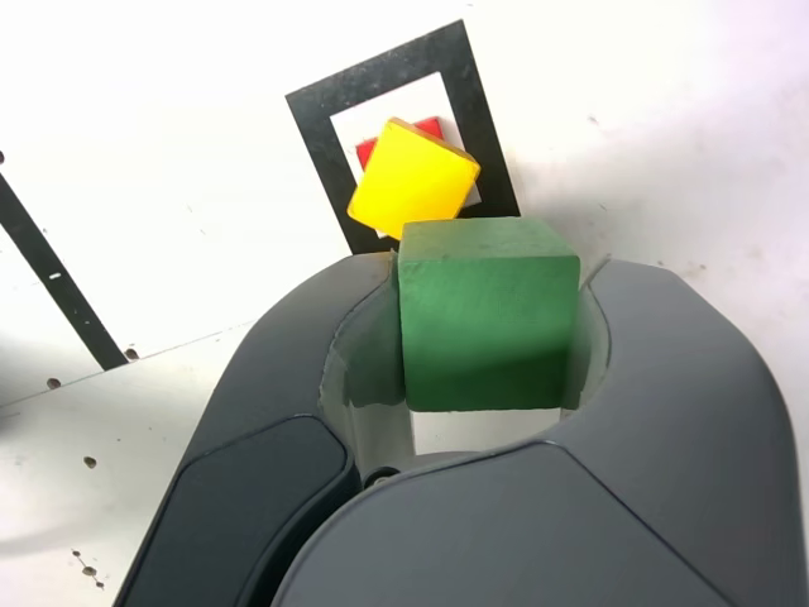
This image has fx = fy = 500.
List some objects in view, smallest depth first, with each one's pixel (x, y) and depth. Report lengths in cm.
1. yellow cube: [411, 175], 19.6 cm
2. red cube: [431, 125], 25.5 cm

